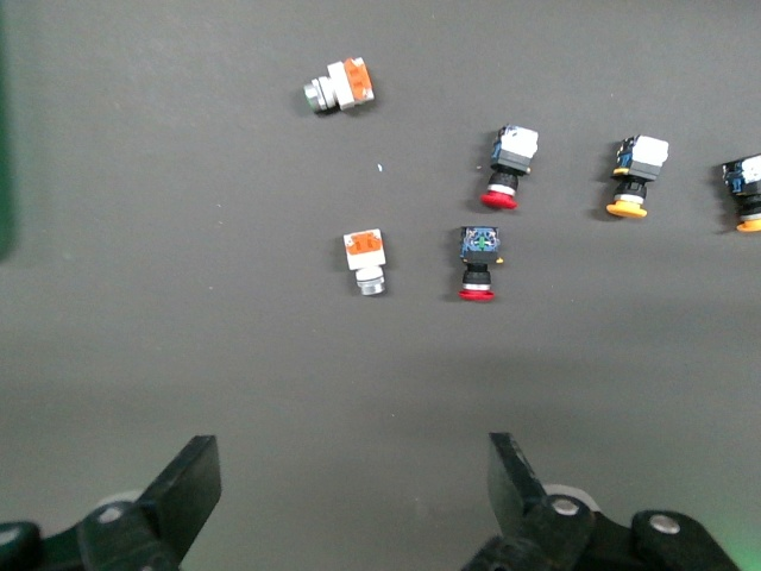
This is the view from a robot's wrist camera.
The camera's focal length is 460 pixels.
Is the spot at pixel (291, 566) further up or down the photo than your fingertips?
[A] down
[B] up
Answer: [A]
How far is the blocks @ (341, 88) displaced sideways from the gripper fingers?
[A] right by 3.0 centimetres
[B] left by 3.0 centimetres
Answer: [B]
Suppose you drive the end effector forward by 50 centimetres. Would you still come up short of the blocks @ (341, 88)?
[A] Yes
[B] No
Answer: [B]
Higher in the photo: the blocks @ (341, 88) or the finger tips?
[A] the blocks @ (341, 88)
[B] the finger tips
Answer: [A]
